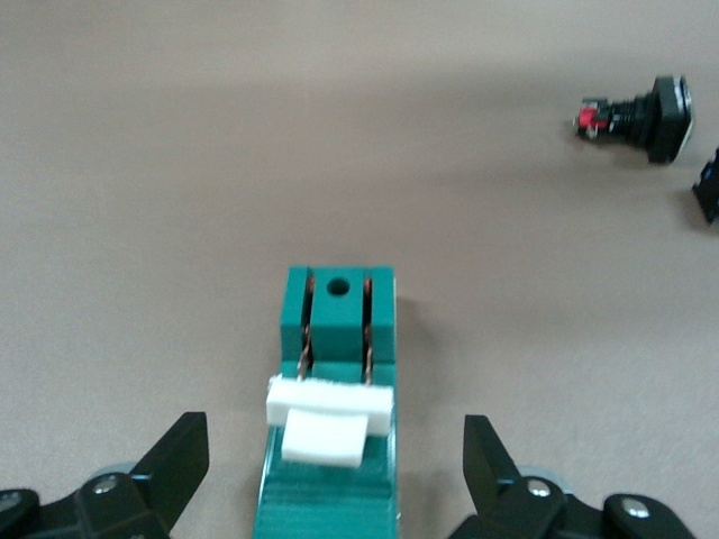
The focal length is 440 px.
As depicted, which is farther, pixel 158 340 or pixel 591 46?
pixel 591 46

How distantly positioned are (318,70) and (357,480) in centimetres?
33.2

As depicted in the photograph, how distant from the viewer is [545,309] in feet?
0.681

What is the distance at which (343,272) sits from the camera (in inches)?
6.46

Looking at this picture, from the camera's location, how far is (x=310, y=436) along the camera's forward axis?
0.133 meters

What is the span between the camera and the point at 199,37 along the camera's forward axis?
41.2 cm

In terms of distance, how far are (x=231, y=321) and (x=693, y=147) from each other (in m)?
0.309

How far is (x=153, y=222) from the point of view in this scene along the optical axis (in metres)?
0.252

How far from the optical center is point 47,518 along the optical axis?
0.102m

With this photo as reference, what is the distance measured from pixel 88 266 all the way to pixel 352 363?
0.166 m

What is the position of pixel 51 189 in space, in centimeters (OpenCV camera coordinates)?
(-19.8, -5.4, 27.4)

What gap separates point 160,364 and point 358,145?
18.5 cm

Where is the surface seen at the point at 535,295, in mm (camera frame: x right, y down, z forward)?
(84, 11, 212)

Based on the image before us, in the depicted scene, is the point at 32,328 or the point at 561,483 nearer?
the point at 561,483

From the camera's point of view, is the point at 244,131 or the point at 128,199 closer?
the point at 128,199

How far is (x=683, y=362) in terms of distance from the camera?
0.188 meters

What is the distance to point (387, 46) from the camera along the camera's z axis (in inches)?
15.33
